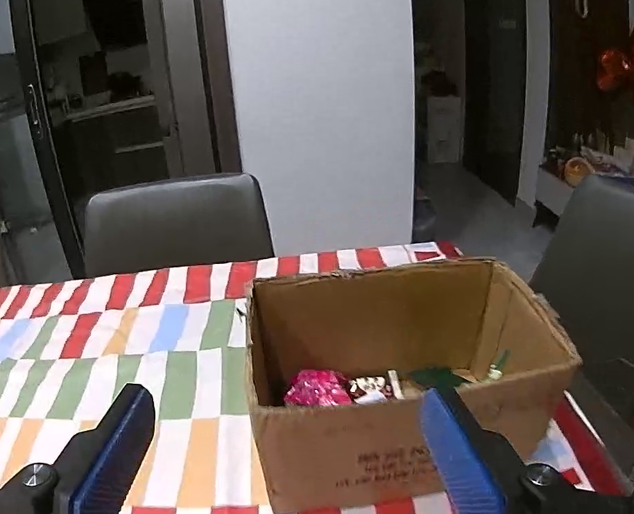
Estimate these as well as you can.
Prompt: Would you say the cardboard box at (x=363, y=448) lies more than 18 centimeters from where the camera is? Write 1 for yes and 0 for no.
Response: 1

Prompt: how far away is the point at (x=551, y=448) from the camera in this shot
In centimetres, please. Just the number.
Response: 34.3

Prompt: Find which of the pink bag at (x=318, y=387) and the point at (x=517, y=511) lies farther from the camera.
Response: pink bag at (x=318, y=387)

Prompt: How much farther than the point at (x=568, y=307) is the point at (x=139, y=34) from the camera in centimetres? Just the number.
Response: 221.4

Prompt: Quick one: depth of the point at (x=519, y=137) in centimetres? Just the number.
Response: 255.1

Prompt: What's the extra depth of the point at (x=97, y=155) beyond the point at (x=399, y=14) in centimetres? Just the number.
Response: 193.7

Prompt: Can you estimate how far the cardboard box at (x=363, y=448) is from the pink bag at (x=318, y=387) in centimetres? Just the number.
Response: 9.9

